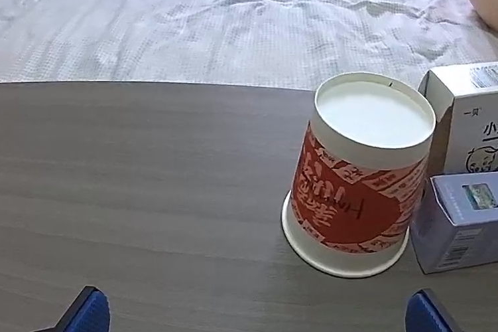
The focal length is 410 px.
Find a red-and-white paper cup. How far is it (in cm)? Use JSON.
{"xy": [351, 200], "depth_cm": 16.8}
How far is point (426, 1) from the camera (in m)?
0.690
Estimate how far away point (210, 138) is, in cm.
26.7
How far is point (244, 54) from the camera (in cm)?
51.9
